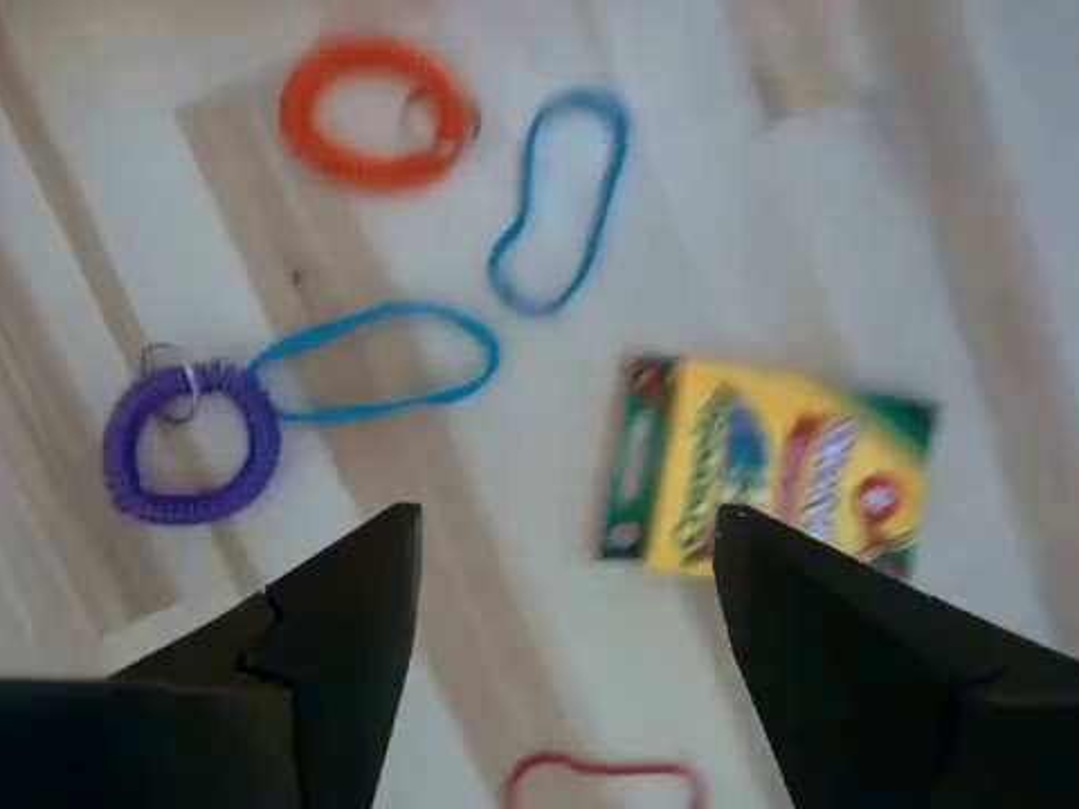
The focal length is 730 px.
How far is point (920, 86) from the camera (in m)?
0.26
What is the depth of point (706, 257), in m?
0.25
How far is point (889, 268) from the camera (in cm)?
25.9
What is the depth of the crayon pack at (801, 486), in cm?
26.3
